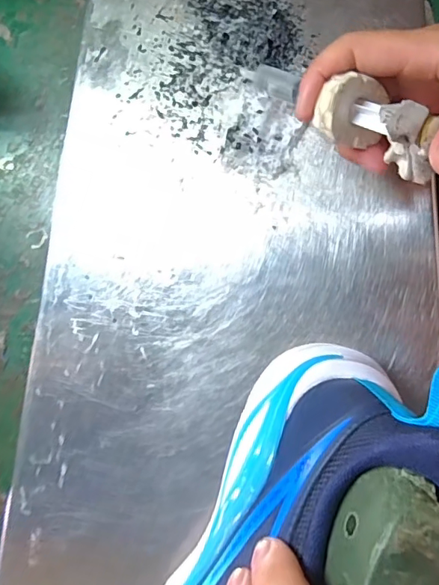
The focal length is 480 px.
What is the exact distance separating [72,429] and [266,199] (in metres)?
0.17

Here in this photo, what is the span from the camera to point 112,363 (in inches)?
12.08

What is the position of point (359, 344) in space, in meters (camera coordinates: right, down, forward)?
(0.080, 0.026, 0.281)

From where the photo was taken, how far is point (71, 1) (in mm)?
343

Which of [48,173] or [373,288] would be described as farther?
[48,173]

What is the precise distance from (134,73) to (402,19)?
18.6 centimetres

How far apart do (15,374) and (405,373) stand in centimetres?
23.7

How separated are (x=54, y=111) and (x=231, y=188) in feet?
0.49

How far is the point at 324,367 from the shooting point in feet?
0.78

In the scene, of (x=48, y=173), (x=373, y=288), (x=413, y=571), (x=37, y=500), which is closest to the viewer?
(x=413, y=571)

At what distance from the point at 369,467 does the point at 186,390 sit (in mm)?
132

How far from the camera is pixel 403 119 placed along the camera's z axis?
182 millimetres

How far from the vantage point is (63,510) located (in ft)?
1.02

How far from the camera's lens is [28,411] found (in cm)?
31.6

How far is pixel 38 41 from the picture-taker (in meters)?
0.35

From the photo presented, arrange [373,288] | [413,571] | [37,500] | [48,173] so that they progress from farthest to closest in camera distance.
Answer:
[48,173] → [37,500] → [373,288] → [413,571]

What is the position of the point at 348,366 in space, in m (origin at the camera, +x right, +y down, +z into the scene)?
(0.061, 0.031, 0.237)

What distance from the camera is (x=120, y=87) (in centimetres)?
30.9

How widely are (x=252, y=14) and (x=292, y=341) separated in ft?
0.70

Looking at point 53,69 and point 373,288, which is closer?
point 373,288

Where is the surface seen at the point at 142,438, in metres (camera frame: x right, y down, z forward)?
(-0.038, 0.072, 0.303)

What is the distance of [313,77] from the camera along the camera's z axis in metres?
0.20

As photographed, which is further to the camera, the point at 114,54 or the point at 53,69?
the point at 53,69
